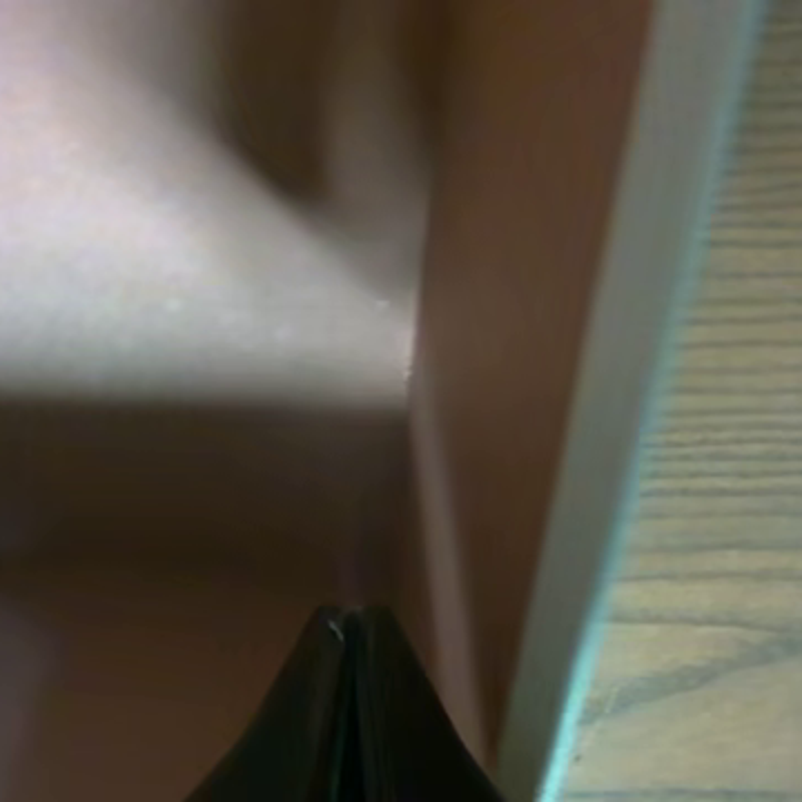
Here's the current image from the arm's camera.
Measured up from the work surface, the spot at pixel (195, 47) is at 0.0 cm.
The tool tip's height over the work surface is 6.9 cm.
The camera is 14.2 cm above the work surface.
